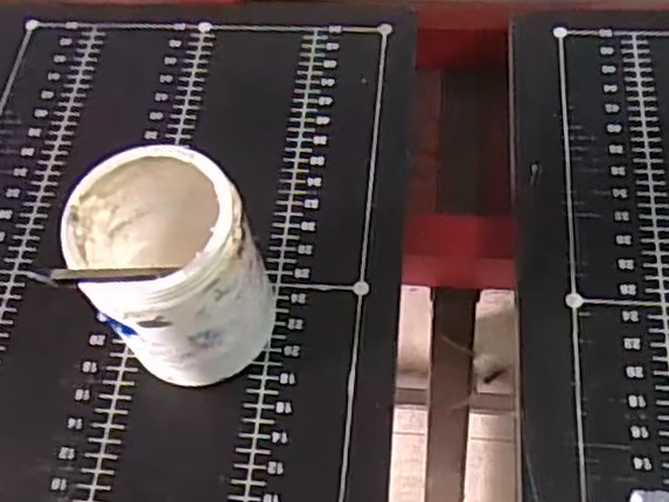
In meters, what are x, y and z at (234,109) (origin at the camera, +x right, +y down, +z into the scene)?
(-0.083, -0.118, 0.670)

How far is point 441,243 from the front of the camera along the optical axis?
694mm

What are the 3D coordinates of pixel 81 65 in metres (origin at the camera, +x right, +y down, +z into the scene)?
(-0.222, -0.162, 0.711)

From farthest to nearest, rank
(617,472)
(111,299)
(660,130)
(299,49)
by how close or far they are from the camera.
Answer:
(299,49) → (660,130) → (617,472) → (111,299)

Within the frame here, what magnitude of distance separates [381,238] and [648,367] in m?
0.205

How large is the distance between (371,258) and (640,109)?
0.822ft

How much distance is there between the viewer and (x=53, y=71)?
2.312 feet

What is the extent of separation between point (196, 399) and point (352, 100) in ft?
0.903

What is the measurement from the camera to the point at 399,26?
704 mm

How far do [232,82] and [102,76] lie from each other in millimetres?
118

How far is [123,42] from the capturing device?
2.367 ft

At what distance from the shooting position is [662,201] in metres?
0.590

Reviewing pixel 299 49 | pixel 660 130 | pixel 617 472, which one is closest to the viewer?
pixel 617 472

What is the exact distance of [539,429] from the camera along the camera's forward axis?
0.516 meters

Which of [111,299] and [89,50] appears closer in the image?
[111,299]

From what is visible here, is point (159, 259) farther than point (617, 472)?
Yes

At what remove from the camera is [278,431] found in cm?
52.8

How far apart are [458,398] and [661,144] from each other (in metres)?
0.291

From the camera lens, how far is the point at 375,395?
53.7 cm

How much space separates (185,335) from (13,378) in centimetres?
17.7

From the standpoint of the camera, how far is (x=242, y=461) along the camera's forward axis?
522 mm

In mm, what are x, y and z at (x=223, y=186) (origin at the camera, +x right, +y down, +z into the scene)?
(-62, -36, 452)

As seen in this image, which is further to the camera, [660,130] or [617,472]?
[660,130]
